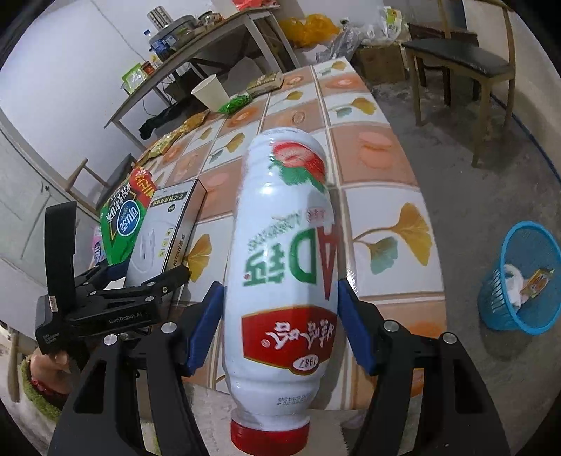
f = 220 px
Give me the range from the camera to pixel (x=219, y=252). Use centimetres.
19.6

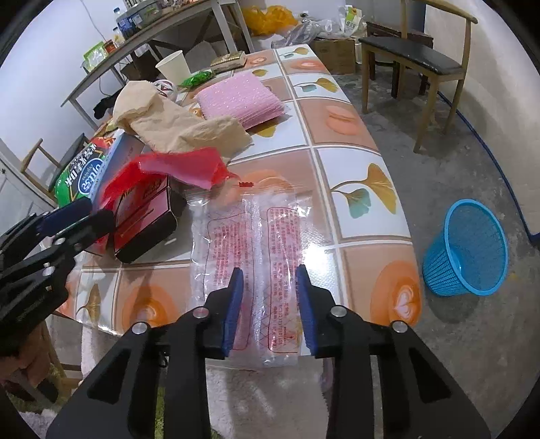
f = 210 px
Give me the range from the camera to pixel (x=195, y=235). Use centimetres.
16.3

